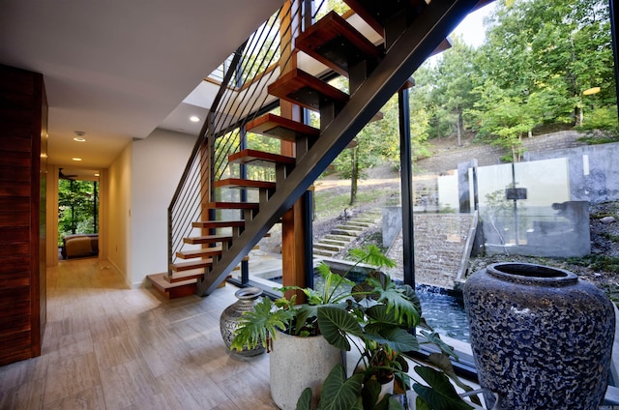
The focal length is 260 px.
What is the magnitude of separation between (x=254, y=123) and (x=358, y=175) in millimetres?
1122

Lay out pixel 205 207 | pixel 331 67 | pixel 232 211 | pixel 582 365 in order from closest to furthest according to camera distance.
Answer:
pixel 582 365
pixel 331 67
pixel 205 207
pixel 232 211

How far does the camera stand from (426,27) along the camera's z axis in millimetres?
1237

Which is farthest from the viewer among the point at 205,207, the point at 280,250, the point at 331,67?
the point at 280,250

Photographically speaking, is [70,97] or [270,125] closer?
[270,125]

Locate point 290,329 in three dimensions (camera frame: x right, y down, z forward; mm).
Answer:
(-111, 729, 1546)

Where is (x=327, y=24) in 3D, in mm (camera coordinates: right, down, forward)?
(81, -815, 1189)

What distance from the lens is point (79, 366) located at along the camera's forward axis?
195 cm

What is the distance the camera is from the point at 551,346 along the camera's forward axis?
917mm

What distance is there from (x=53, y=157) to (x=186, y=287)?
4.39 meters

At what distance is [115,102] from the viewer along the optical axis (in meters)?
2.72

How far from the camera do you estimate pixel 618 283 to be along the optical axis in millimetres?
1325

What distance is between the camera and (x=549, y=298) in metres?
0.93

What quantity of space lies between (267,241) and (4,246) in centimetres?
222

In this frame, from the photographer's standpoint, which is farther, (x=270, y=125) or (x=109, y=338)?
(x=109, y=338)

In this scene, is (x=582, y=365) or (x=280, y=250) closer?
(x=582, y=365)

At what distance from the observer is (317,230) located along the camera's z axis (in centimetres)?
273

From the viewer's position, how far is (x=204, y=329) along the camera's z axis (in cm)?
251

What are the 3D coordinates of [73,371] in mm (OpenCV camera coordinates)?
(-1683, 1192, 1882)

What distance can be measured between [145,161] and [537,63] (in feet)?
15.0

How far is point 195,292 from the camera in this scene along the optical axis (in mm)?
3465

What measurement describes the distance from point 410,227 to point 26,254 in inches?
118

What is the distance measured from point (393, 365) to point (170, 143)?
14.3ft
